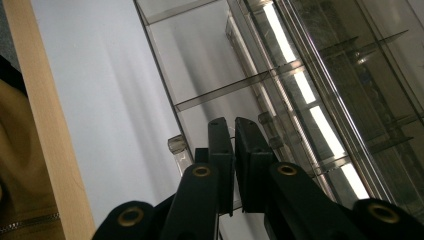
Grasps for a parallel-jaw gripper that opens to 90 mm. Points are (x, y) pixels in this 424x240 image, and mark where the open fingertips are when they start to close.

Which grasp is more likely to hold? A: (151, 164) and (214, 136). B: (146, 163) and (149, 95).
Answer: A

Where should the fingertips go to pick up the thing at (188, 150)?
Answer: [[162, 162], [205, 141]]

